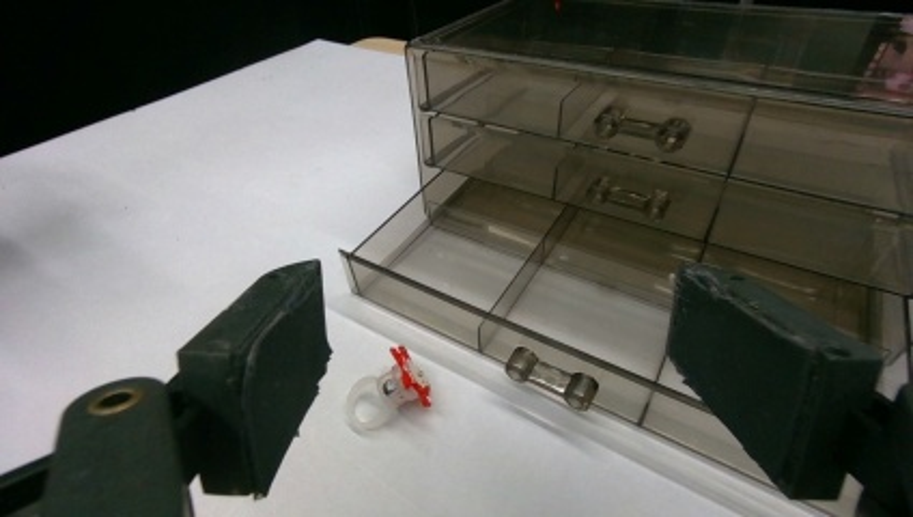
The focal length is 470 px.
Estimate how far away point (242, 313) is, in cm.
7.3
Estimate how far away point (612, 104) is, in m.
0.189
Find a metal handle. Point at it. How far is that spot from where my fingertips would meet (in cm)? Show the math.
Where the fingertips would meet: at (492, 294), depth ≈ 11.2 cm
Metal handle: at (576, 386), depth ≈ 17.4 cm
Forward = object depth - fingertip depth = 17.4 - 11.2 = 6.2 cm
Right of the fingertips ≈ 3.6 cm
Down from the fingertips ≈ 3.9 cm
Straight-line distance = √(forward² + right² + down²) = √(6.2² + 3.6² + 3.9²) = 8.2 cm
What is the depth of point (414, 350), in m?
0.218
